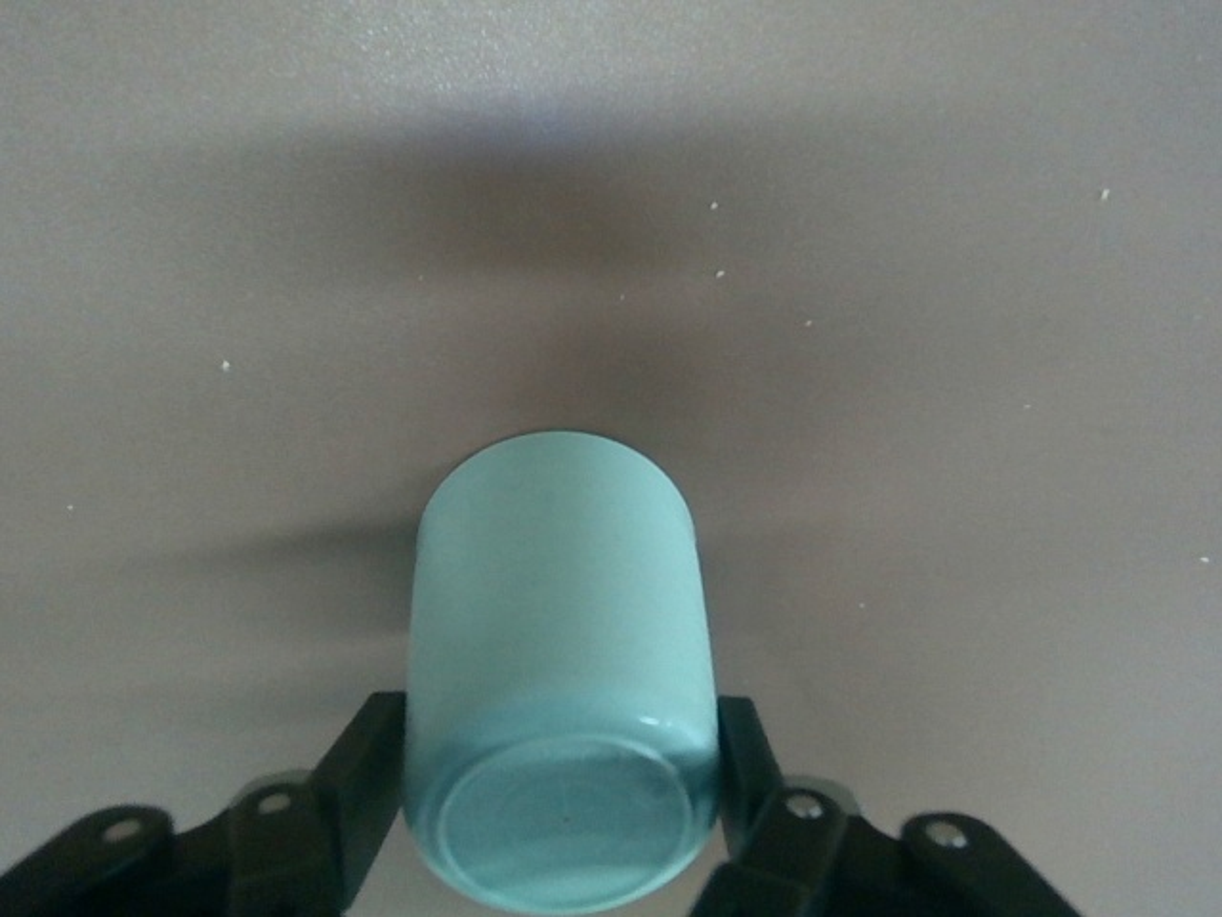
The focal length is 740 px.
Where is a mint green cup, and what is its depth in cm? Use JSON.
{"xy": [562, 774], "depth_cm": 12.3}
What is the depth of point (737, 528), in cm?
19.8
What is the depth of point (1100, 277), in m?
0.17
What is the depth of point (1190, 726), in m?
0.24
